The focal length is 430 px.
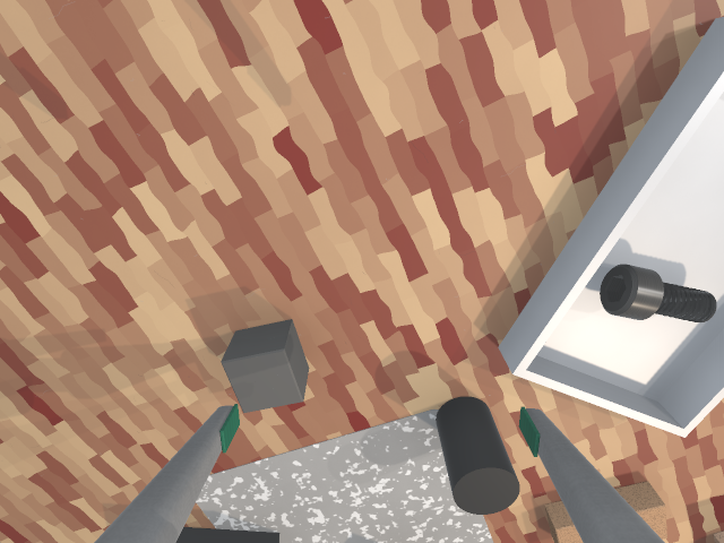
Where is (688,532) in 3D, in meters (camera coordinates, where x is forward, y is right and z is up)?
(0.373, 0.283, -0.226)

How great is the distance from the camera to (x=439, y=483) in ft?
1.129

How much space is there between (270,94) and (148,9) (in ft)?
0.223

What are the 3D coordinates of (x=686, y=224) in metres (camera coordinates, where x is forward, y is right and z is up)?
(0.255, 0.192, 0.028)

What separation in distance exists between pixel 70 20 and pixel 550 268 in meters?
0.294

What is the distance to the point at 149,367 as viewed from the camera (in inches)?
11.64

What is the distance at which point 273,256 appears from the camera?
0.864ft

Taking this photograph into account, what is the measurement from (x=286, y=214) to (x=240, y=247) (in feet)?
0.118

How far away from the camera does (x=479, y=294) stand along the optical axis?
27.6 centimetres

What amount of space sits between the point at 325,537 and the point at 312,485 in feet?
0.208

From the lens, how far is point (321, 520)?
1.182 feet

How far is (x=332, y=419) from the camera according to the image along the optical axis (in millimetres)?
316

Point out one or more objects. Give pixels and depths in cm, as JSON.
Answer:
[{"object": "block", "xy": [266, 367], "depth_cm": 25.3}, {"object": "cylinder", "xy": [475, 457], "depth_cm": 26.0}, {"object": "bolt", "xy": [652, 296], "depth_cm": 24.0}, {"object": "tray", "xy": [663, 239], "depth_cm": 25.8}]

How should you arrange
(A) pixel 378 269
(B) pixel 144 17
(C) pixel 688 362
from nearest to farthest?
1. (B) pixel 144 17
2. (A) pixel 378 269
3. (C) pixel 688 362

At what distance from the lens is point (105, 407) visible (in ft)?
1.016

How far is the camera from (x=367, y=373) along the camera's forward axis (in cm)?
30.0

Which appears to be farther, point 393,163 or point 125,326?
point 125,326

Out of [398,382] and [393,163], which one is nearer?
[393,163]
